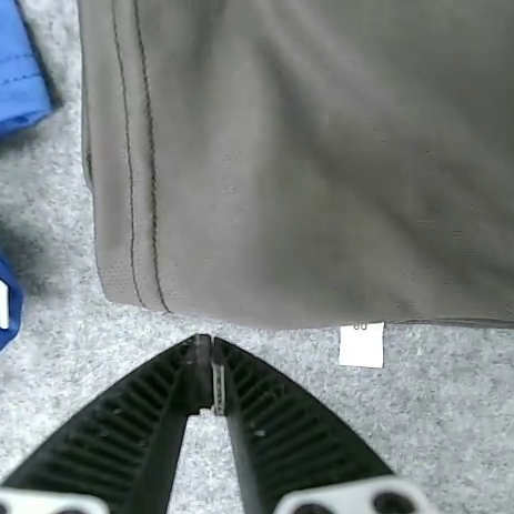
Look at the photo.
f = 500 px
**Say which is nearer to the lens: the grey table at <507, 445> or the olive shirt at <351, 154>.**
The olive shirt

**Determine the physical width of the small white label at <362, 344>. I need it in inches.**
0.6 in

